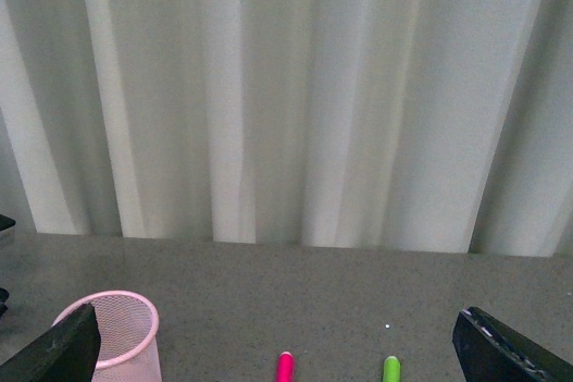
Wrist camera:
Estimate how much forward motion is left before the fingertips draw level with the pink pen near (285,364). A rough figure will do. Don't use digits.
Twenty-three centimetres
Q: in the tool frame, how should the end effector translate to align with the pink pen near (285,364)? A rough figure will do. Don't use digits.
Right: four centimetres and down: twenty-eight centimetres
